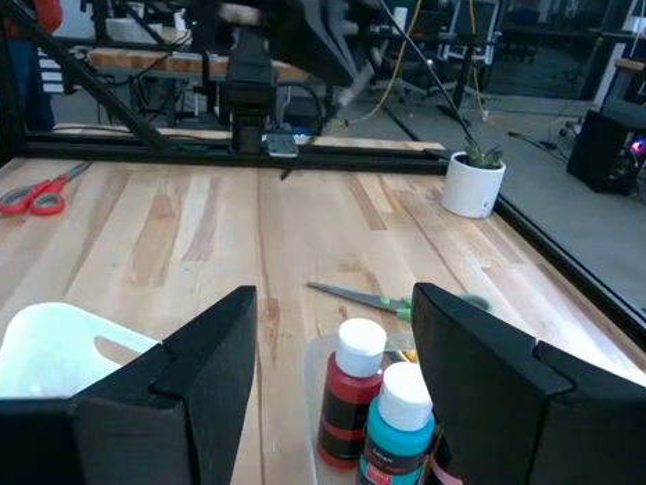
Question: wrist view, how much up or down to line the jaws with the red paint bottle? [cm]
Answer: Moving 9.4 cm down aligns it.

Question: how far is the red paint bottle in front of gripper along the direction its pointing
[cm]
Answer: About 10.7 cm.

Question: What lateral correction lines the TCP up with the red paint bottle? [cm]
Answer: Around 1.7 cm right.

